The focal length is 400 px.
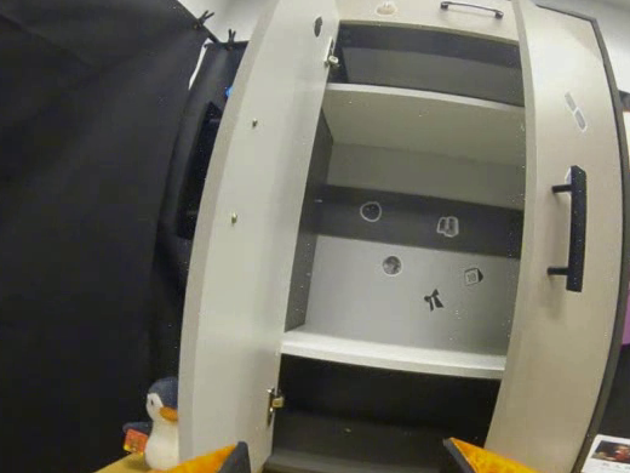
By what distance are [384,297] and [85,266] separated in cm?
70.7

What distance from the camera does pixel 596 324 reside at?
15.08 inches

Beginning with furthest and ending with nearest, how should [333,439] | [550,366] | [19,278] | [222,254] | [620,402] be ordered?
1. [620,402]
2. [19,278]
3. [333,439]
4. [550,366]
5. [222,254]

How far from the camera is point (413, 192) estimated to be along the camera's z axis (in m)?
0.739

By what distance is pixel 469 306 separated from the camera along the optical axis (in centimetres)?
69.3

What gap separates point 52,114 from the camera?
697mm

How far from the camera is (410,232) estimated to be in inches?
28.68

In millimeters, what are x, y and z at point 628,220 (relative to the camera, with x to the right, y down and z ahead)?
(414, -39, 394)

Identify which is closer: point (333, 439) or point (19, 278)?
point (333, 439)

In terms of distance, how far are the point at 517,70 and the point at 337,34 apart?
1.094 ft

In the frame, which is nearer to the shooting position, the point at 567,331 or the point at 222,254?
the point at 222,254

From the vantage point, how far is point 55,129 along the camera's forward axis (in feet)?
2.342

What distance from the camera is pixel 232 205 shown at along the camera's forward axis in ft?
0.956

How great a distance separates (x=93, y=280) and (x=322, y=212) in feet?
1.968

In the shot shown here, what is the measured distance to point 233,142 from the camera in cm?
27.9

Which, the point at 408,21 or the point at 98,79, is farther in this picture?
the point at 98,79

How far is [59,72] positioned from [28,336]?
675 millimetres

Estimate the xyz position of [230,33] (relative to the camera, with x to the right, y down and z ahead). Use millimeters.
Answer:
(-341, -903, 1296)

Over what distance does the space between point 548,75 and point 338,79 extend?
354 millimetres

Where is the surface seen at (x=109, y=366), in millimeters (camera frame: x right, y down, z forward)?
(-554, 370, 869)

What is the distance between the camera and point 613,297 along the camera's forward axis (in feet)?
1.275

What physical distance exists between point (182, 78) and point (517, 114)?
3.413ft

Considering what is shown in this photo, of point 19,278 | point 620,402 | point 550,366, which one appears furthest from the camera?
point 620,402
